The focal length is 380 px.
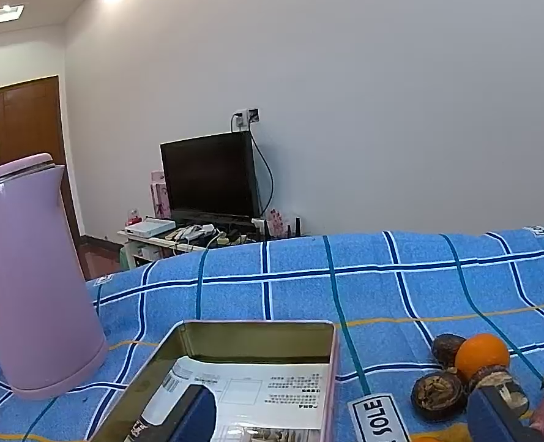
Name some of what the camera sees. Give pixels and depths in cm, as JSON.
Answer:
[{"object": "lilac kettle", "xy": [21, 271], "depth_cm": 29.6}, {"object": "pink open tin", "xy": [238, 436], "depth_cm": 24.1}]

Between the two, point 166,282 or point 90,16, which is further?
point 90,16

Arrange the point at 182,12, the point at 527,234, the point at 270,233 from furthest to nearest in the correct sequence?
1. the point at 182,12
2. the point at 270,233
3. the point at 527,234

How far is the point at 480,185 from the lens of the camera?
1250 mm

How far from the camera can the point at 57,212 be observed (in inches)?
13.30

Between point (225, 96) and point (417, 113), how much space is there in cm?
111.0

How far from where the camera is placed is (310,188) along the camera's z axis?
1.799 m

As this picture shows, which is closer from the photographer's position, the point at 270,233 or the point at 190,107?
the point at 270,233

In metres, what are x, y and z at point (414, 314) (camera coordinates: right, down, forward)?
(0.153, 0.099, 0.374)

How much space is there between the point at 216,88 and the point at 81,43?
2446 mm

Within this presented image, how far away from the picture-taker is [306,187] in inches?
71.48

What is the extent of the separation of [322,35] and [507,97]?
2.789ft

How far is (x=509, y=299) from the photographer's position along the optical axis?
14.81 inches

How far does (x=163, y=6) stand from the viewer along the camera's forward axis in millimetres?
2295

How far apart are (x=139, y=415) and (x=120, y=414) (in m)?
0.029

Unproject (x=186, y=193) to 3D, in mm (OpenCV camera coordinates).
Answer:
(-516, -174, 2243)

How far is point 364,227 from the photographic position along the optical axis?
1643 millimetres

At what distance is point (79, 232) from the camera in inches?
164.83
